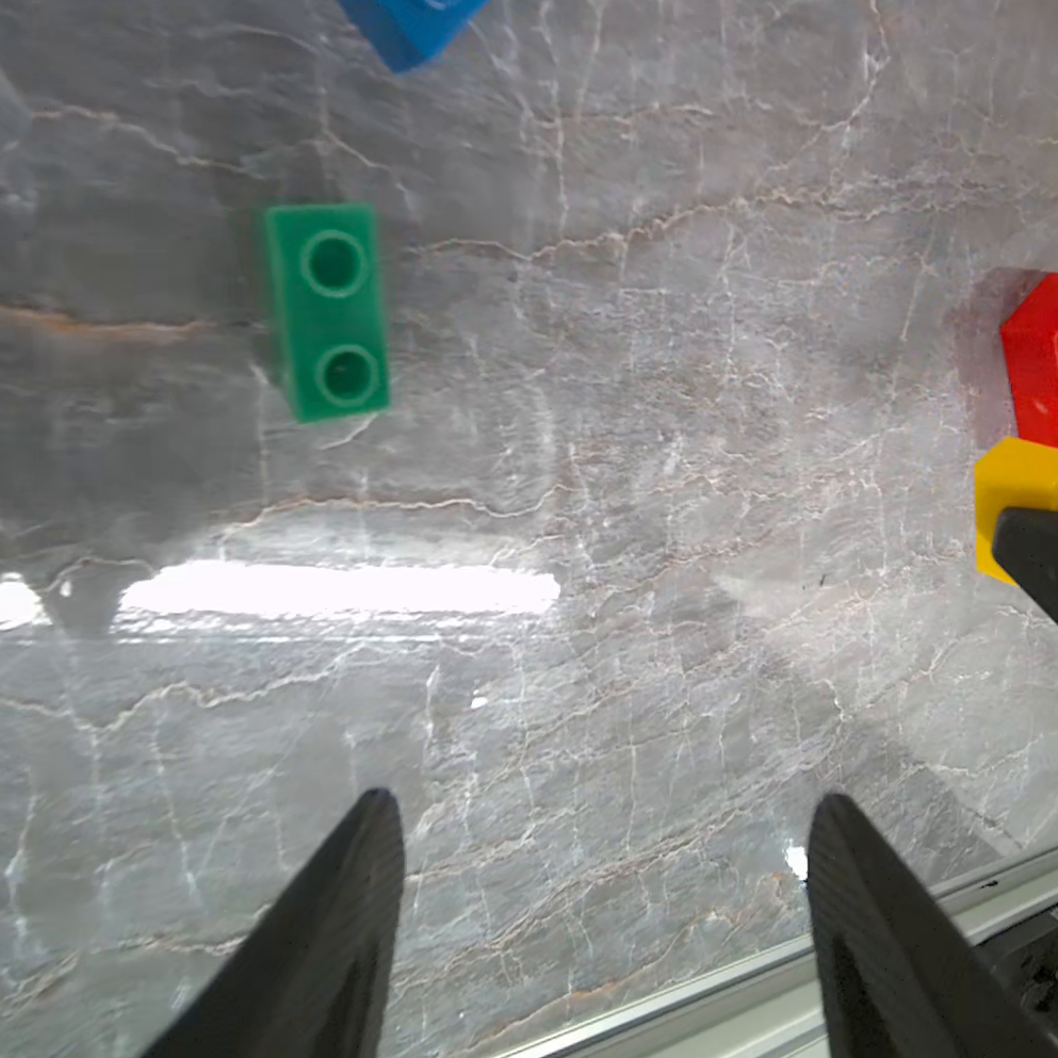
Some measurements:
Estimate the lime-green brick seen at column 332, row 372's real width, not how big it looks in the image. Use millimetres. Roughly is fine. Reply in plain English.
I'd put it at 16 mm.
